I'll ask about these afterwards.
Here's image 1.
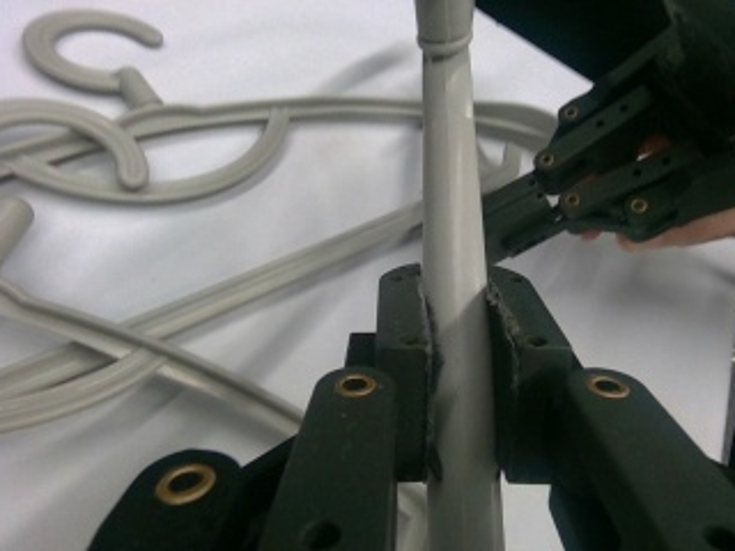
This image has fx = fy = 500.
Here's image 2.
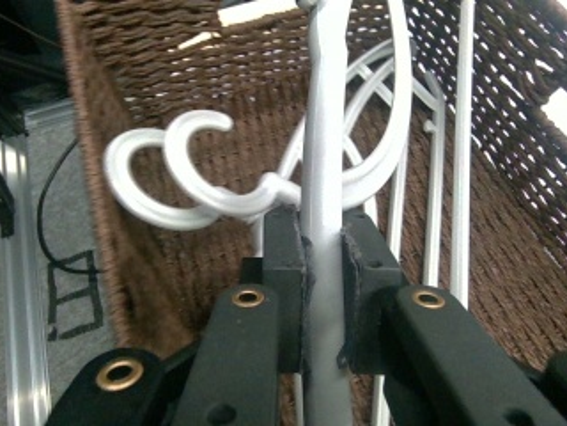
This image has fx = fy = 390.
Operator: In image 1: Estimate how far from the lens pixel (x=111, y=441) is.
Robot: 16.3 cm
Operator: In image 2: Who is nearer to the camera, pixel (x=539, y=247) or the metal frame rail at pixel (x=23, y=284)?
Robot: Pixel (x=539, y=247)
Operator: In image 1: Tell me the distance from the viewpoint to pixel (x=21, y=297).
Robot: 17.1 cm
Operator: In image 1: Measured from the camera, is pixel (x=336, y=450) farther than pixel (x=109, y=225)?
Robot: No
